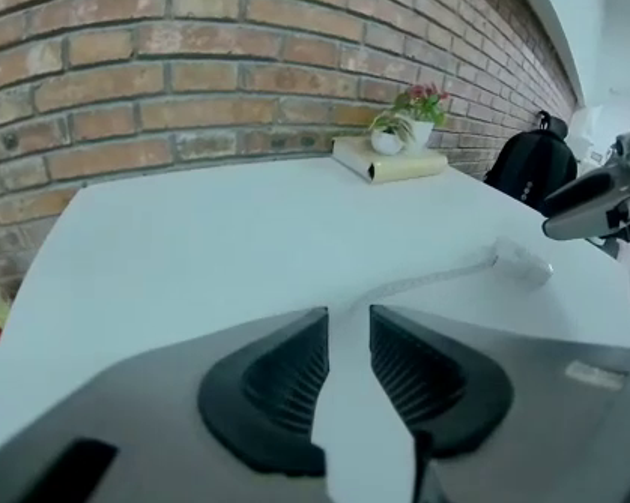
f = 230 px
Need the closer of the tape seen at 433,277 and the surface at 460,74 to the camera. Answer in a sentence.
Between the surface at 460,74 and the tape seen at 433,277, the nearer to the camera turns out to be the tape seen at 433,277.
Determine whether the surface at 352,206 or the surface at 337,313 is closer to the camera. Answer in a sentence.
Between the surface at 337,313 and the surface at 352,206, the nearer to the camera turns out to be the surface at 337,313.
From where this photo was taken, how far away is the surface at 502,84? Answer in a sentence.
Relative to the camera, the surface at 502,84 sits at a depth of 562 millimetres.
